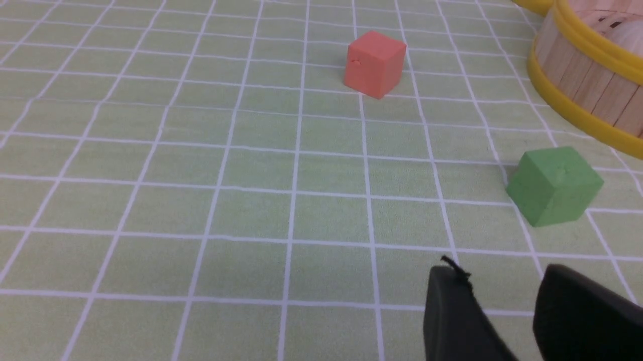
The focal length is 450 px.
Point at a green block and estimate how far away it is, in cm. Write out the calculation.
Position in the image: (554, 186)
Edges: (523, 155), (580, 216)
Apparent size = sqrt((580 - 523)^2 + (216 - 155)^2) = 83 px
Actual size: about 5.3 cm
Distance = focal length * actual size / apparent size = 450 * 5.3 / 83 = 28.7 cm
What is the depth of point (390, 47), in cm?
35.8
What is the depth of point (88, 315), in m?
0.22
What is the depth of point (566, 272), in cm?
11.0
